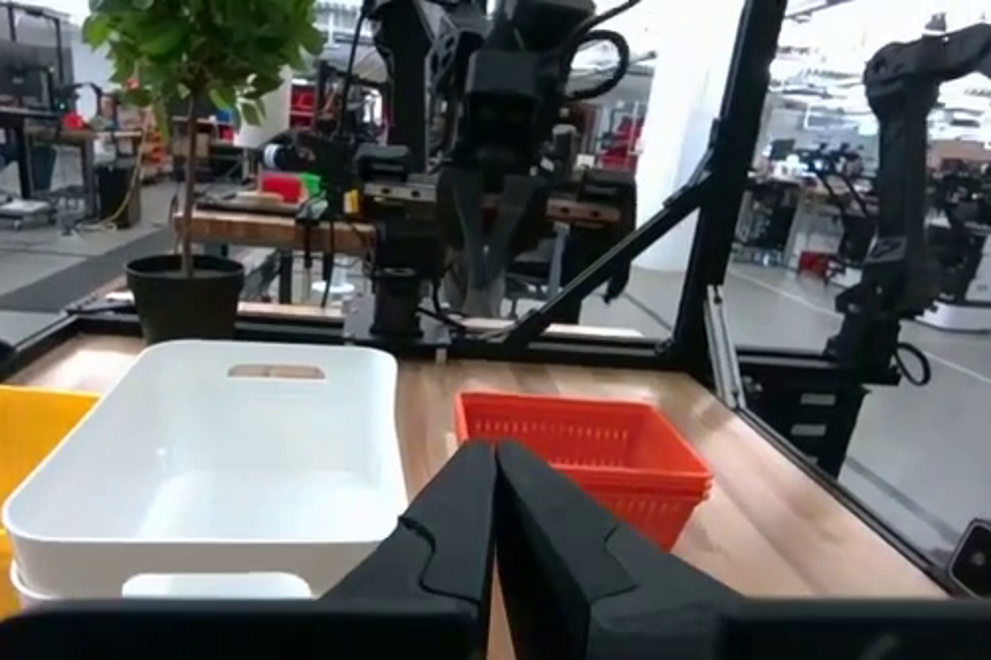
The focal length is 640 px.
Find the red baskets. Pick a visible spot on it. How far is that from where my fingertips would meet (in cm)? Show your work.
Where the fingertips would meet: pixel (502, 473), depth ≈ 11.0 cm
Red baskets: pixel (584, 445), depth ≈ 49.2 cm
Ahead = object depth − fingertip depth = 49.2 − 11.0 = 38.2 cm
Right of the fingertips ≈ 9.8 cm
Down from the fingertips ≈ 4.5 cm
Distance = √(ahead² + right² + down²) = √(38.2² + 9.8² + 4.5²) = 39.7 cm
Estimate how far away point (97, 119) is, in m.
4.836
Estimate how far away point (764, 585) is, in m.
0.403
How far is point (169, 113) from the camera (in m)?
0.603
